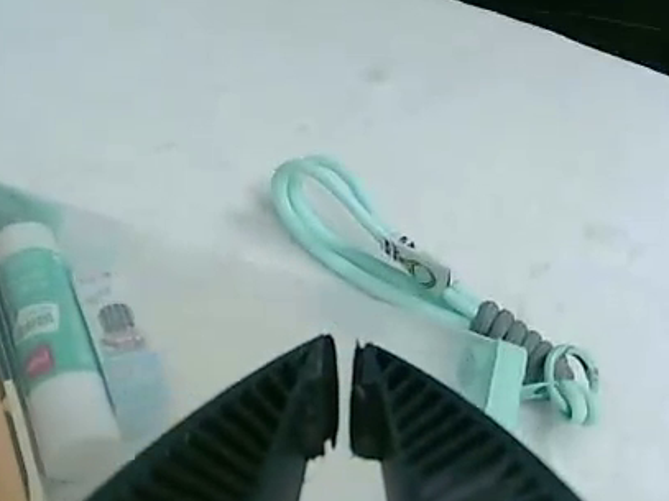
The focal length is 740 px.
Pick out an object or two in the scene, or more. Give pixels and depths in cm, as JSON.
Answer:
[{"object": "glue stick", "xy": [50, 339], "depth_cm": 21.1}]

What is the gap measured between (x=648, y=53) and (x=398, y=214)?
39.4cm

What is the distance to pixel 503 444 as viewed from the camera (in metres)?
0.104

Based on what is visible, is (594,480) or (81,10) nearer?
(594,480)

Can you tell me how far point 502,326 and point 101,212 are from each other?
15.4 cm

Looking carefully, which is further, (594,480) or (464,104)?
(464,104)

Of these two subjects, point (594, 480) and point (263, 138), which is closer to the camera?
point (594, 480)

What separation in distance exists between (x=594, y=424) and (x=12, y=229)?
20.5 cm

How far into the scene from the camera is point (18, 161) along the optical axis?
295mm

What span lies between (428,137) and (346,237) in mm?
86

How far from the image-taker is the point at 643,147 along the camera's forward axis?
38.6cm

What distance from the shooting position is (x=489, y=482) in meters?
0.096

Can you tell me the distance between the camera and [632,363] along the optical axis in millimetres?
282

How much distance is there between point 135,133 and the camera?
0.318m

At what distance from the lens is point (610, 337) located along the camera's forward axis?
11.37 inches

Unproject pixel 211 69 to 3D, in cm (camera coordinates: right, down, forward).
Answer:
(-5.9, -8.6, 35.9)

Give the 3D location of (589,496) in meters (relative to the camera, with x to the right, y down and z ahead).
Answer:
(0.083, 0.081, 0.238)

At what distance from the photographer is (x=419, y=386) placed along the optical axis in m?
0.121
